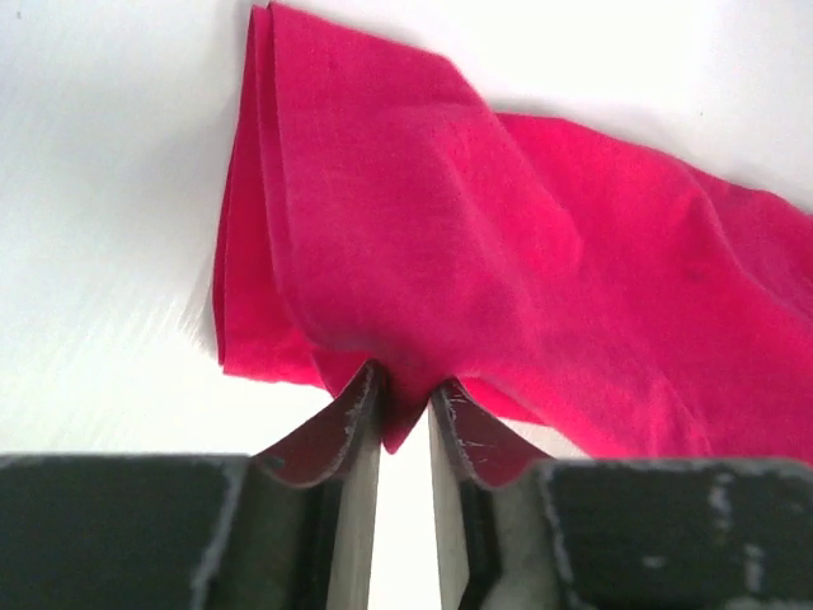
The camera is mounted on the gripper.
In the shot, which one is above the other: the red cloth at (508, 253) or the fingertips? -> The red cloth at (508, 253).
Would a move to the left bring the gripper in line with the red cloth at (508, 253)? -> no
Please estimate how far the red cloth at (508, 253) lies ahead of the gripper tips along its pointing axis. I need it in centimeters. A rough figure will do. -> About 9 cm.
